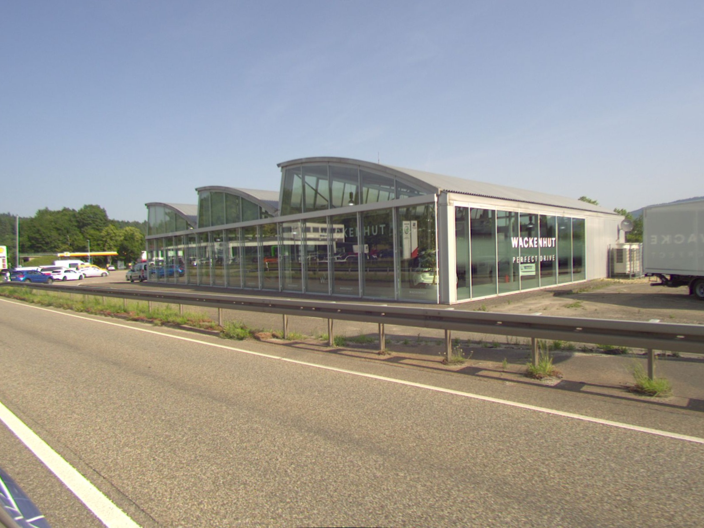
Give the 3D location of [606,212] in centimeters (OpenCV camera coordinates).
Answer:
(1621, -318, 2818)

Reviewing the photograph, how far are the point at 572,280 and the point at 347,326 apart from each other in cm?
1681

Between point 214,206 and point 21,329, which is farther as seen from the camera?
point 214,206

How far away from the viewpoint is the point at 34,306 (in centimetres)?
1909

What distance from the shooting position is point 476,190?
18214 millimetres

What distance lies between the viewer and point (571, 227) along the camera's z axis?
917 inches

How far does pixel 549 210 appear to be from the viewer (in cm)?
2145

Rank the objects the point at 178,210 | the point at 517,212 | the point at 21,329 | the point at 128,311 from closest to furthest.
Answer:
the point at 21,329 < the point at 128,311 < the point at 517,212 < the point at 178,210

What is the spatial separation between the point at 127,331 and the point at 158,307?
294 cm

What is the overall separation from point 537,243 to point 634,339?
16.5 meters

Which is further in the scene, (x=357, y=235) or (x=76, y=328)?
(x=357, y=235)

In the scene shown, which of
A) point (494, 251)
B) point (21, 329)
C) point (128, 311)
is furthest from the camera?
point (494, 251)

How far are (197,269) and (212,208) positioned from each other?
450cm

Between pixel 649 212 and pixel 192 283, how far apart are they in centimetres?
2719

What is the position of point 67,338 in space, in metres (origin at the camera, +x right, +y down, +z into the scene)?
(-6.27, 1.60, 9.62)

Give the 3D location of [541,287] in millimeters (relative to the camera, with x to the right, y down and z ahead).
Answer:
(8865, 1041, 20675)

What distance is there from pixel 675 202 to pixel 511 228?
230 inches

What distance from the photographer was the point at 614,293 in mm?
19439

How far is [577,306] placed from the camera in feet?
49.5

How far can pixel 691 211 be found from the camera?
619 inches

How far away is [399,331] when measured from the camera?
34.1ft

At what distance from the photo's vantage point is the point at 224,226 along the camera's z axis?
26.9 meters

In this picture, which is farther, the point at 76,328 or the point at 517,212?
the point at 517,212
